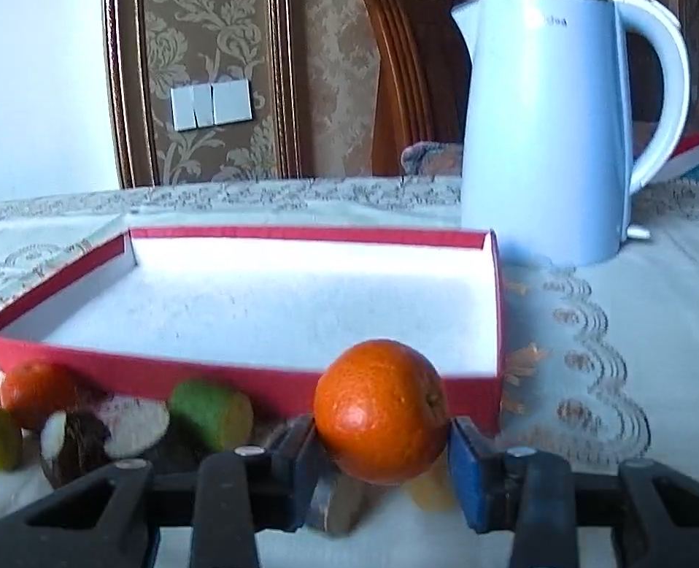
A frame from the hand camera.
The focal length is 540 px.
Prompt: The spot at pixel x=265, y=361 is how far from the camera? (Unit: inches) Just the number.
Response: 12.5

Prompt: Which is more close to camera, the spot at pixel x=449, y=267 or the spot at pixel x=273, y=220?
Response: spot at pixel x=449, y=267

Prompt: Estimate the depth separation of the spot at pixel x=600, y=394 relative to the spot at pixel x=233, y=555. (Unit: inches) Just the number.
Response: 7.9

Prompt: Order the spot at pixel x=531, y=198 and the spot at pixel x=338, y=21 by distance to the camera: which is closest?
Response: spot at pixel x=531, y=198

Prompt: Tell me how far it is between the spot at pixel x=233, y=555 and the spot at pixel x=265, y=361. (Unit: inches) Just the number.
Response: 10.1

Prompt: Can you measure the spot at pixel x=531, y=198 to the spot at pixel x=338, y=21? (Unit: inches) Just the number.
Response: 40.8

